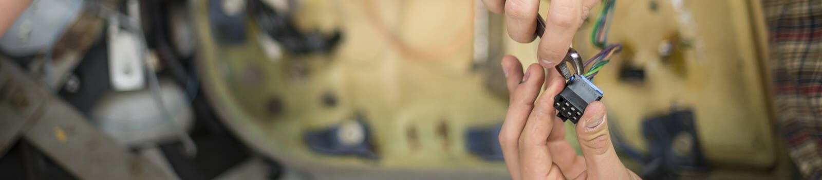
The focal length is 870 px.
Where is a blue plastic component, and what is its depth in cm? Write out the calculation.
Location: (338, 147)
Opposite edges: (305, 139), (371, 146)
Size in pixels = sqrt((371 - 305)**2 + (146 - 139)**2) = 66 px
Real size ~ 8.3 cm
Depth = focal length * real size / size in pixels = 870 * 8.3 / 66 = 109.4 cm
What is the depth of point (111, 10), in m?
0.958
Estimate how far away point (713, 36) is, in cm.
92.1
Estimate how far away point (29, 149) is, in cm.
88.6
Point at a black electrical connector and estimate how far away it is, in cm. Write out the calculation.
Location: (575, 97)
Opposite edges: (559, 117), (590, 82)
Size in pixels = sqrt((590 - 559)**2 + (117 - 82)**2) = 47 px
Real size ~ 2.9 cm
Depth = focal length * real size / size in pixels = 870 * 2.9 / 47 = 53.7 cm
